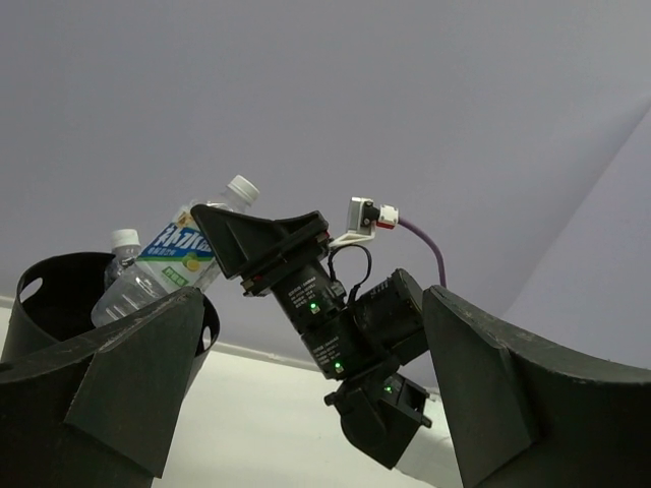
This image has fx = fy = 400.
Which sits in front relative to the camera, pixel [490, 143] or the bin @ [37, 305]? the bin @ [37, 305]
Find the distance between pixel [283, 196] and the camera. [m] 0.749 m
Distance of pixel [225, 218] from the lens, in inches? 13.8 in
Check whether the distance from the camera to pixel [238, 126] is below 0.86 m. yes
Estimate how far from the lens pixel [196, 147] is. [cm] 66.7 cm
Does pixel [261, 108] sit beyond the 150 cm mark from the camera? no
